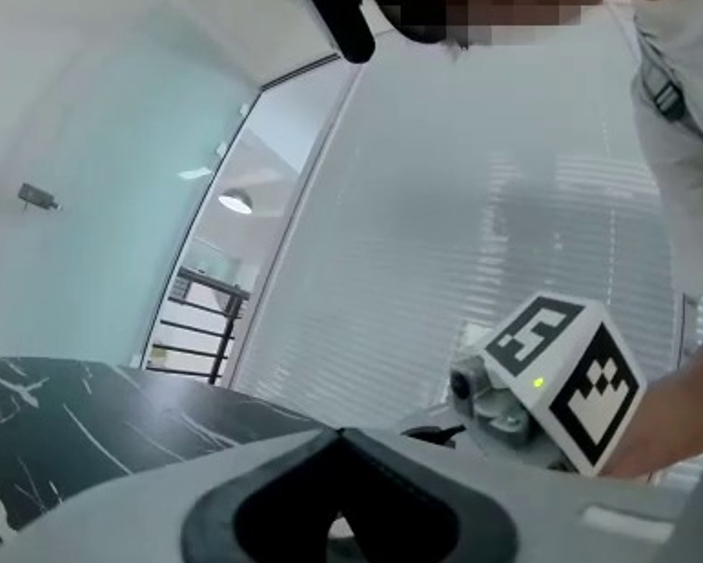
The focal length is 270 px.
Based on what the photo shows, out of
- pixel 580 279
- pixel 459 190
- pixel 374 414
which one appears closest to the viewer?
pixel 580 279

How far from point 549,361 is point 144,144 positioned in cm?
186.8

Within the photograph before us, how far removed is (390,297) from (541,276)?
35.2 cm

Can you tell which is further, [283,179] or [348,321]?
[283,179]

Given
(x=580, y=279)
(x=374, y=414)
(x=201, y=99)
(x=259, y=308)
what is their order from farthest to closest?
(x=201, y=99) > (x=259, y=308) > (x=374, y=414) > (x=580, y=279)

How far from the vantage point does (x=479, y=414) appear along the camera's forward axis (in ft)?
0.46

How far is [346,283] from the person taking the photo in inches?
30.24

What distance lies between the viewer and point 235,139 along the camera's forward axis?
1.70 metres

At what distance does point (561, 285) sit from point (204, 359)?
2.47 meters

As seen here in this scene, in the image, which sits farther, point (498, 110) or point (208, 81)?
point (208, 81)

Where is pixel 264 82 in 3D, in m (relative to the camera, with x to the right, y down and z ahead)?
(-0.608, -1.451, 1.720)

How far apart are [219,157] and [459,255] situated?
1.68 metres

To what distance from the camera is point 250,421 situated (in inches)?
17.76

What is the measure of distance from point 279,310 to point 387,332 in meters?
0.38

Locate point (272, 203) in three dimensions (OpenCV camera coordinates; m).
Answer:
(-0.671, -0.677, 2.262)

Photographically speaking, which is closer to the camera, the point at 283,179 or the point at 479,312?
the point at 479,312

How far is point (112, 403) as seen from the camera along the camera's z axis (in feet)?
0.99

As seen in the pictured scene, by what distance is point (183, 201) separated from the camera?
1.50m

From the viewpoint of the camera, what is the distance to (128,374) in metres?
0.42

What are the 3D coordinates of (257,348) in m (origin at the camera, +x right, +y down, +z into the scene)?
(-0.307, 0.219, 0.850)

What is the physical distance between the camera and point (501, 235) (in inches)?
23.51

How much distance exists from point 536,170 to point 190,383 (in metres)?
0.95

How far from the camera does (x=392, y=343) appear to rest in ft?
2.11
